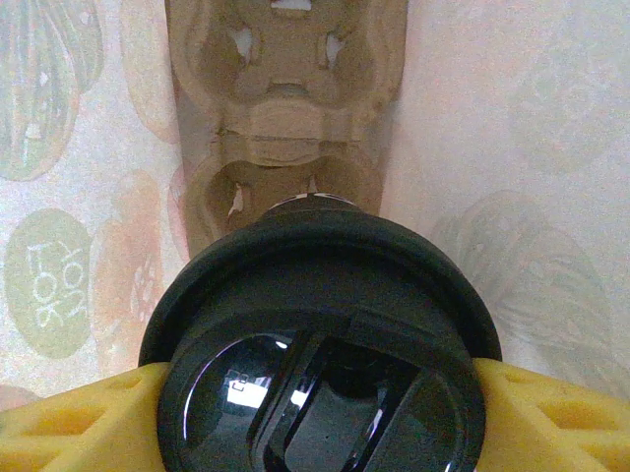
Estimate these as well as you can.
By how much does the camera's distance to the point at (197, 78) exceed its distance to the point at (306, 287) in cm?
Approx. 9.9 cm.

what is distance of the takeout coffee at pixel (321, 344) to the camera
[cm]
Approx. 7.2 cm.

Kindly provide the distance between the point at (306, 287) and the takeout coffee at pixel (321, 344). [cm]
Approx. 1.1 cm.

From the camera, how far is the point at (343, 276) in cm?
Approx. 7.4 cm.

Checking: how far is the point at (394, 252) from my camera right now in cm?
Approx. 8.1 cm.

depth from camera for the point at (346, 331)
[cm]
Approx. 6.6 cm.

The point at (269, 382) and the point at (394, 252): distance in cm?
Approx. 3.6 cm.

I want to know how far the point at (269, 382) is from the camera. [cm]
Approx. 7.5 cm.

